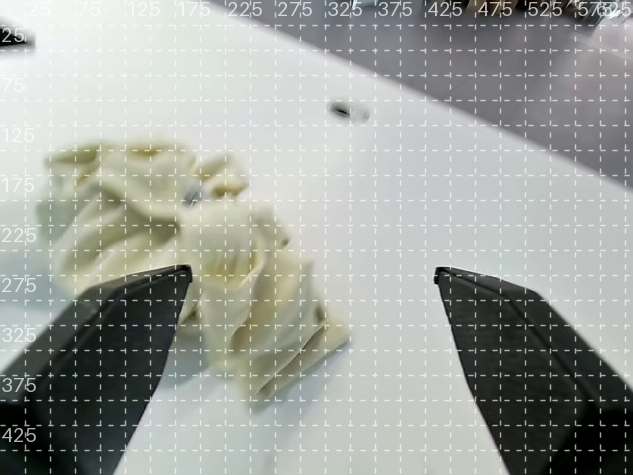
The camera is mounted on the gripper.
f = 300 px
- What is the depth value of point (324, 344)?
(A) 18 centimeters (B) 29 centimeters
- (A) 18 centimeters
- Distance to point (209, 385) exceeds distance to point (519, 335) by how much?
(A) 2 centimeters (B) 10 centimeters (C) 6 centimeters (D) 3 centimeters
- (B) 10 centimeters
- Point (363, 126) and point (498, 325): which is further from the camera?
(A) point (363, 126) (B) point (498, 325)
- (A) point (363, 126)
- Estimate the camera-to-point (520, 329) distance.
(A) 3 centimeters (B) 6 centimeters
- (B) 6 centimeters
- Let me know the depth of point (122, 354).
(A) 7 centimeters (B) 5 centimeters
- (A) 7 centimeters
